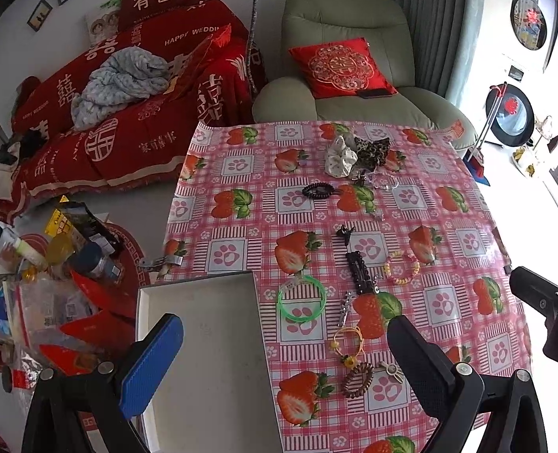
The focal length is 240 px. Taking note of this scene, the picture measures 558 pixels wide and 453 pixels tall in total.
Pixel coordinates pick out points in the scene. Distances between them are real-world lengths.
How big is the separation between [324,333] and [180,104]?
3.805ft

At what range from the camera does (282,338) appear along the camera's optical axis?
0.343 meters

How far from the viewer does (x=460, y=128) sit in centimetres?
56.1

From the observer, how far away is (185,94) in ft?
3.389

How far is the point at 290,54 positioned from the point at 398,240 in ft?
3.765

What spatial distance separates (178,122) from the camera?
3.406 feet

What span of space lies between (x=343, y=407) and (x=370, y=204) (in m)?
0.384

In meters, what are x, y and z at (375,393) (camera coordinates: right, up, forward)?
(0.145, -0.247, 0.280)

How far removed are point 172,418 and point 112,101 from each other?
1.556 metres

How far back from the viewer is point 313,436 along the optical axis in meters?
0.252

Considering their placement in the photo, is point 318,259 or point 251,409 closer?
point 251,409

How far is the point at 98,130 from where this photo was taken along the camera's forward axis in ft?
3.517

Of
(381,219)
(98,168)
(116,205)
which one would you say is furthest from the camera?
(116,205)

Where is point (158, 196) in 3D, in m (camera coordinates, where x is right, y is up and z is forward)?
(-0.685, 0.180, 1.271)

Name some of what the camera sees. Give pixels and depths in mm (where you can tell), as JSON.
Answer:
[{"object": "yellow cord bracelet", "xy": [349, 343]}, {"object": "green bangle", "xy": [301, 298]}, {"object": "empty white tray", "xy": [210, 370], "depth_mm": 314}, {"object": "cluttered red stool", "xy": [63, 275]}, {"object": "red-covered sofa", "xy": [122, 106], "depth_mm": 1126}]

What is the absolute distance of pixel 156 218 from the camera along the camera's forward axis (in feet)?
3.893

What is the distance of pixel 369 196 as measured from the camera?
49.2 centimetres

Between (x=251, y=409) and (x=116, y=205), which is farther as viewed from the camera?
(x=116, y=205)
